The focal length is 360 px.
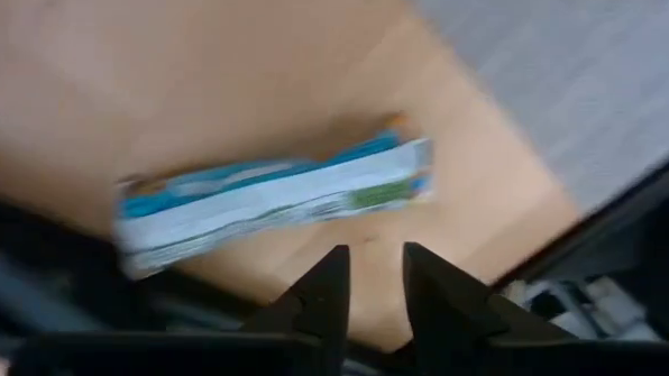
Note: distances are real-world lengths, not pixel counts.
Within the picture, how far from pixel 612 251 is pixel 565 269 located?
0.04 metres

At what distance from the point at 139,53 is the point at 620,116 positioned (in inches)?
10.42

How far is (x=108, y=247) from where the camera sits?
17.7 cm

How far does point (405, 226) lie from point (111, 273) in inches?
6.55

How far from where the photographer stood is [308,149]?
0.587ft

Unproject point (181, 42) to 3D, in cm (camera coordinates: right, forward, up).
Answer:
(-5.7, 13.5, 5.4)

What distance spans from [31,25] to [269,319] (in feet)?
0.43

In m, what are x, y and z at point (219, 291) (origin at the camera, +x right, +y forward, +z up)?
(-0.066, 0.207, -0.060)

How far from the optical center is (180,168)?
166 mm

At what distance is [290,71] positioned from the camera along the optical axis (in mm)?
153

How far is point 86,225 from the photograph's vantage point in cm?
17.1

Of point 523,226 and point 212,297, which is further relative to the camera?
point 523,226

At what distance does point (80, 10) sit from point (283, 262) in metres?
0.16

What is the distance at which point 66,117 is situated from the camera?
0.14 meters

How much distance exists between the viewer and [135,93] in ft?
0.47

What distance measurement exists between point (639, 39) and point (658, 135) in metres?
0.09

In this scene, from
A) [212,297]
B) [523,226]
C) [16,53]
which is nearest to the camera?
[16,53]

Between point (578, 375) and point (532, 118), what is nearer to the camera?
point (578, 375)

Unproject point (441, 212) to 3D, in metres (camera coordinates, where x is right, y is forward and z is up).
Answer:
(0.069, 0.235, -0.016)

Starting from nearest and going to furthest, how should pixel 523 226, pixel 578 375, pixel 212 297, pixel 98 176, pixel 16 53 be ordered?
pixel 578 375
pixel 16 53
pixel 98 176
pixel 212 297
pixel 523 226

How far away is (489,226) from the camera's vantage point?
0.26 m

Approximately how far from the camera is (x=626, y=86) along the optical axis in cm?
21.1

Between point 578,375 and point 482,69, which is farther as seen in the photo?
point 482,69
